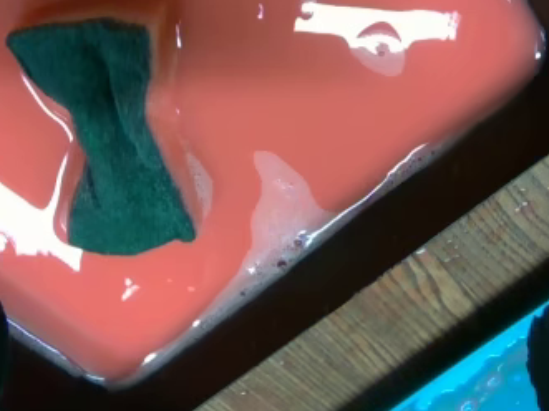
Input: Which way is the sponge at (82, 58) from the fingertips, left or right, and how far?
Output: 59 mm left
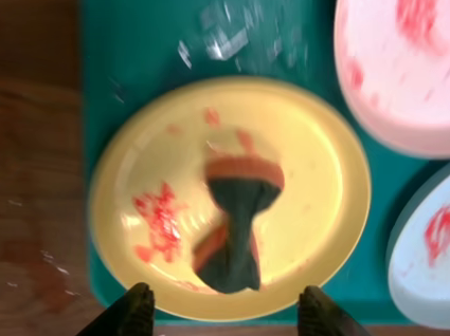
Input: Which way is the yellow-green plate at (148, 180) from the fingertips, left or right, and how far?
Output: 52 mm left
